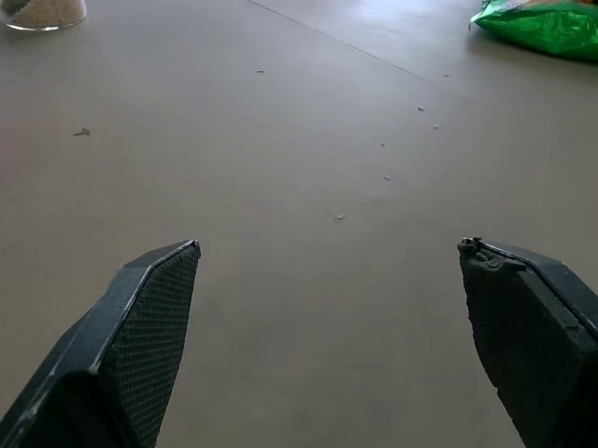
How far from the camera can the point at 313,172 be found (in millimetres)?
187

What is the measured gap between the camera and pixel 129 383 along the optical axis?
0.061 meters

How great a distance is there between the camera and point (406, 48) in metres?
0.302

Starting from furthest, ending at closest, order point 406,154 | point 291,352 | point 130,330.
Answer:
point 406,154
point 291,352
point 130,330

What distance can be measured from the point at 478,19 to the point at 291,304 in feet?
1.060

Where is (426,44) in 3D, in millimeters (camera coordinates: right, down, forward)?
(107, -152, 309)

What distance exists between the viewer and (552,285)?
0.222ft

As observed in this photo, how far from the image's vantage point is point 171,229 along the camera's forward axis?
153 millimetres

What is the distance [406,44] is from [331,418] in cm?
30.4

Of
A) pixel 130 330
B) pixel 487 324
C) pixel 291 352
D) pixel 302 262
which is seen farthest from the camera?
pixel 302 262

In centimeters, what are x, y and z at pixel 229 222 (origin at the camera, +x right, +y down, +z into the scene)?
(-2.9, -0.2, 15.8)

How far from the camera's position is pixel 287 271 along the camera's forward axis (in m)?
0.140

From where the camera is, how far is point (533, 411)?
2.69 inches

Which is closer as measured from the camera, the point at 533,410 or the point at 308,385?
the point at 533,410

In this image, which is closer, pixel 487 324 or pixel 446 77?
pixel 487 324

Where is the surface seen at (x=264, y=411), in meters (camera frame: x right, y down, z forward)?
(-0.008, 0.046, 0.093)

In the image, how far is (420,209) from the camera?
171 mm

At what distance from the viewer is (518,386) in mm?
73

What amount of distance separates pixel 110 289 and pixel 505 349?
0.079m

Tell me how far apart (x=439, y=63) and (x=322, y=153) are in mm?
155

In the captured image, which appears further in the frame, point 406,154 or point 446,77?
point 446,77

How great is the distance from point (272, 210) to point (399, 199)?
0.196 feet

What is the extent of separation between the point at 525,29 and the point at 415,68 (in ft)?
0.377
